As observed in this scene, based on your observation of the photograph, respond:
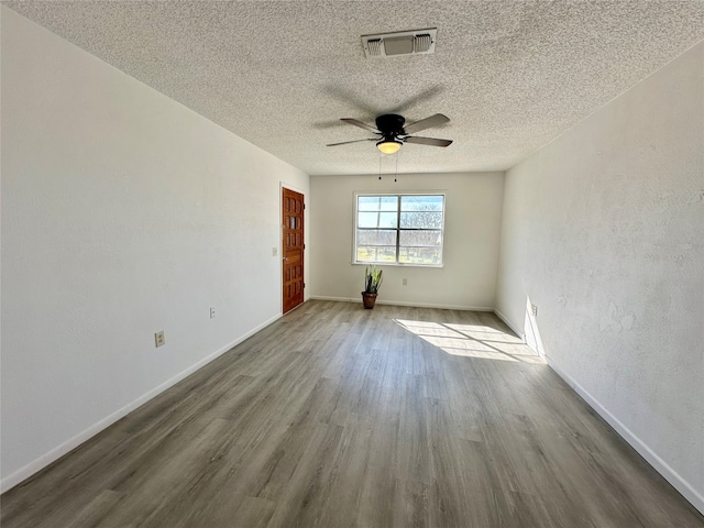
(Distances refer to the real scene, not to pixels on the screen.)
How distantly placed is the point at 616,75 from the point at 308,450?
2993 millimetres

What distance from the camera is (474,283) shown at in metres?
5.12

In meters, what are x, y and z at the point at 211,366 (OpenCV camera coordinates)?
(-1.34, 0.98, 2.85)

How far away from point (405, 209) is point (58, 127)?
14.6 ft

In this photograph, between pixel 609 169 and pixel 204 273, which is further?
pixel 204 273

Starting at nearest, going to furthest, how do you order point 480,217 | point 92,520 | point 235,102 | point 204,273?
point 92,520
point 235,102
point 204,273
point 480,217

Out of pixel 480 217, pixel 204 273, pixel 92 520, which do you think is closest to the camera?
pixel 92 520

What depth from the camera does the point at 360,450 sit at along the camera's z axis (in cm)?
179

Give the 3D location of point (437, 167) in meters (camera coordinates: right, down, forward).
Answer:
(1.33, -1.50, 4.63)

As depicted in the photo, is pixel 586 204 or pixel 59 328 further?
pixel 586 204

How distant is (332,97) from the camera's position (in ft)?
7.39

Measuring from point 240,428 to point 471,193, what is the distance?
4665mm

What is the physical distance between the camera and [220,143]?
9.73 ft

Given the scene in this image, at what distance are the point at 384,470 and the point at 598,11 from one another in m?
2.49

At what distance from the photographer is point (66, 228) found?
1680 mm

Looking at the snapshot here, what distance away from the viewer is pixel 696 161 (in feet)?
5.04

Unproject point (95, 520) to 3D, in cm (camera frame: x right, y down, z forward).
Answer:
(-115, 115, 133)

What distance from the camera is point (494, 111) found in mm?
2477

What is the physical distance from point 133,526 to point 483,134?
12.5 ft

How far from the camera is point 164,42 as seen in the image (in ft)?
5.40

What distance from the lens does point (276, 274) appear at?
438cm

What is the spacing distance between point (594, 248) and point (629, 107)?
3.26 ft

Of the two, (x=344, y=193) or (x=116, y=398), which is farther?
(x=344, y=193)
